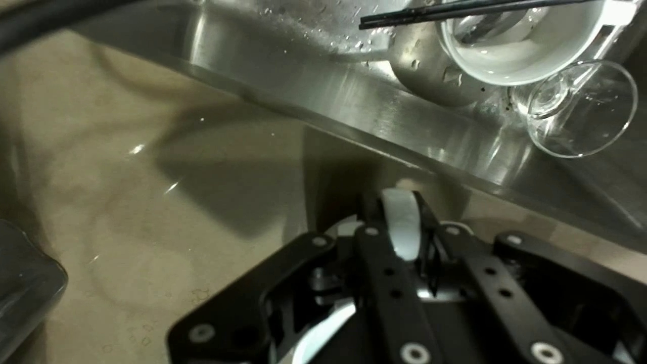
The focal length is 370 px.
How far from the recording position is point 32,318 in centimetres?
23.6

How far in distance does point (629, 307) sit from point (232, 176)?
7.00 inches

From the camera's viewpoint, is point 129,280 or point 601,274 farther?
point 129,280

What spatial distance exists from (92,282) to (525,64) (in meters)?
0.365

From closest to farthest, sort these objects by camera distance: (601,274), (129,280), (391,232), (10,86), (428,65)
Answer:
1. (601,274)
2. (391,232)
3. (10,86)
4. (129,280)
5. (428,65)

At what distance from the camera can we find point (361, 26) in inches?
10.37

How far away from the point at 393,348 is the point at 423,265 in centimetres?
7.4

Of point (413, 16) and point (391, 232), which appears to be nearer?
point (391, 232)

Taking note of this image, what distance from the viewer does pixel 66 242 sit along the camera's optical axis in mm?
245

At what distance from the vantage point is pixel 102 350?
293mm

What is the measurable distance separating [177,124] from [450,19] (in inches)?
8.49

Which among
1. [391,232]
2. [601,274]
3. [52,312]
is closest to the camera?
[601,274]

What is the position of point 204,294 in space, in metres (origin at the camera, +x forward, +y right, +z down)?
(0.253, -0.083, 0.076)

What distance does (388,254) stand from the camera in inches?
4.17

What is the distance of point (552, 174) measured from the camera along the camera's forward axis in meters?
0.326

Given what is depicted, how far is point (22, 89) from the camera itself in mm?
199

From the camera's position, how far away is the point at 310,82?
35.2cm

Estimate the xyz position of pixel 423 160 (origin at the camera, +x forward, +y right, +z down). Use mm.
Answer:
(209, 55, -13)

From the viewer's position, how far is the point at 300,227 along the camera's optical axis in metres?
0.221

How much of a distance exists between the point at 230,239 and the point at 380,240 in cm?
13.9

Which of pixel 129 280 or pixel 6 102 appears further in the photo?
pixel 129 280

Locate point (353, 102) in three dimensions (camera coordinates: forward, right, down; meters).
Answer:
(0.356, 0.026, -0.077)

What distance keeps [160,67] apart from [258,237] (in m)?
0.108
